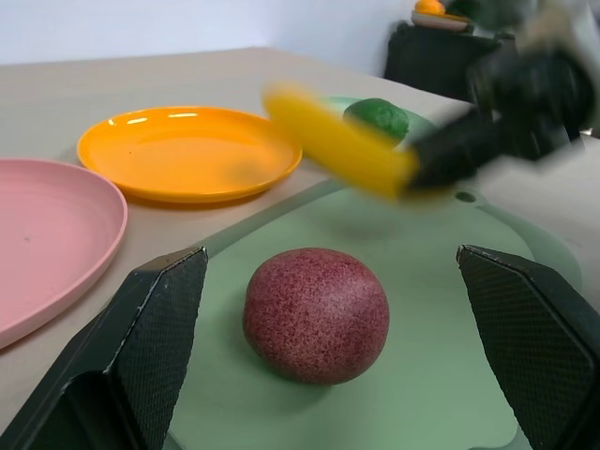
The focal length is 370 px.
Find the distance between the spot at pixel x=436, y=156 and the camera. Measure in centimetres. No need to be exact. 19 cm
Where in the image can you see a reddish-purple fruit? x=315, y=314
